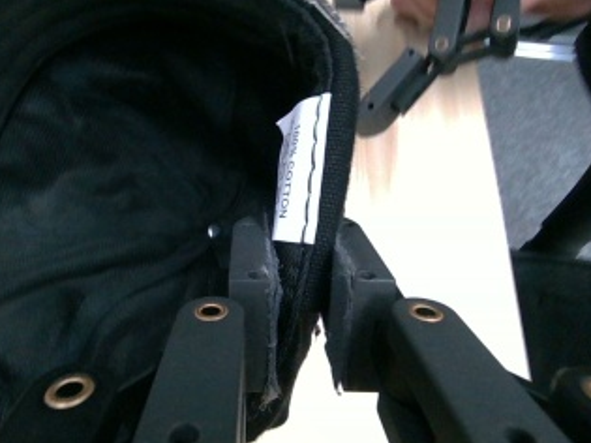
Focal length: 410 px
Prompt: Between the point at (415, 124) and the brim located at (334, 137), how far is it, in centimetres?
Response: 17.7 centimetres.

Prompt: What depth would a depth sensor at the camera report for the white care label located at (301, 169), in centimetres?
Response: 9.5 centimetres.

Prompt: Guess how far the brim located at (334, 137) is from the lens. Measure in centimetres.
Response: 9.4 centimetres.

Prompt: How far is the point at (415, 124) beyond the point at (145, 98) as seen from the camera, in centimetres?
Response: 7.3 centimetres.

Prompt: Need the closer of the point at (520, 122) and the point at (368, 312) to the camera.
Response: The point at (368, 312).

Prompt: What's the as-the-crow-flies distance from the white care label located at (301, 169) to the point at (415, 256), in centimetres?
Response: 14.0 centimetres.

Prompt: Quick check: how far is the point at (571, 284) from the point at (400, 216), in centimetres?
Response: 26.0 centimetres.

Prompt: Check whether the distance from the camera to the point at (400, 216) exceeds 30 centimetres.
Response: Nope.

